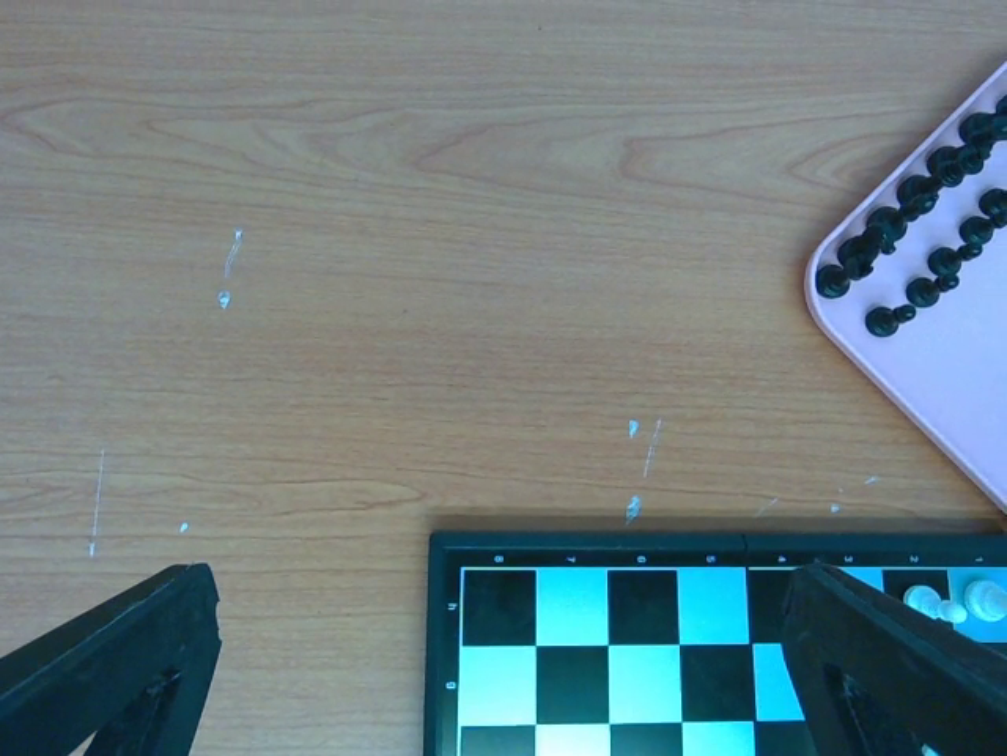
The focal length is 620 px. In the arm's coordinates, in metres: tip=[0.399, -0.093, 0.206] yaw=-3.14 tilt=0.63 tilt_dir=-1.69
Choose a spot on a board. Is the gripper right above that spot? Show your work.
Board: pixel (600, 644)
Going straight down, the gripper lands at: (467, 537)
Gap right in the picture ≈ 0.057 m
Gap up in the picture ≈ -0.045 m
Picture right, in the arm's axes = (cos(yaw), sin(yaw)) = (cos(-3.14), sin(-3.14)) = (-1.000, -0.002)
Picture up, in the arm's axes = (-sin(yaw), cos(yaw)) = (0.002, -1.000)
Move = gap right · picture right + gap up · picture up = 0.057 · (-1.000, -0.002) + (-0.045) · (0.002, -1.000) = (-0.057, 0.045) m
Target = tip + move = (0.399, -0.093) + (-0.057, 0.045) = (0.342, -0.048) m
Length of the move = √((-0.057)² + 0.045²) = 0.073 m
Lined up (within 0.02 m)? 0.073 ≥ 0.02, so no
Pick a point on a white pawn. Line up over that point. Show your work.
White pawn: pixel (932, 599)
Going straight down, the gripper lands at: (467, 537)
Gap right in the picture ≈ 0.208 m
Gap up in the picture ≈ -0.028 m
Picture right, in the arm's axes = (cos(yaw), sin(yaw)) = (cos(-3.14), sin(-3.14)) = (-1.000, -0.002)
Picture up, in the arm's axes = (-sin(yaw), cos(yaw)) = (0.002, -1.000)
Move = gap right · picture right + gap up · picture up = 0.208 · (-1.000, -0.002) + (-0.028) · (0.002, -1.000) = (-0.208, 0.028) m
Target = tip + move = (0.399, -0.093) + (-0.208, 0.028) = (0.191, -0.065) m
Length of the move = √((-0.208)² + 0.028²) = 0.210 m
Lined up before moving (within 0.02 m)? 0.210 ≥ 0.02, so no
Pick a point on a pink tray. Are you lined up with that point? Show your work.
Pink tray: pixel (941, 369)
Going straight down, the gripper lands at: (467, 537)
Gap right in the picture ≈ 0.240 m
Gap up in the picture ≈ 0.081 m
Picture right, in the arm's axes = (cos(yaw), sin(yaw)) = (cos(-3.14), sin(-3.14)) = (-1.000, -0.002)
Picture up, in the arm's axes = (-sin(yaw), cos(yaw)) = (0.002, -1.000)
Move = gap right · picture right + gap up · picture up = 0.240 · (-1.000, -0.002) + 0.081 · (0.002, -1.000) = (-0.240, -0.081) m
Target = tip + move = (0.399, -0.093) + (-0.240, -0.081) = (0.159, -0.174) m
Length of the move = √((-0.240)² + (-0.081)²) = 0.253 m
Lined up (within 0.02 m)? 0.253 ≥ 0.02, so no
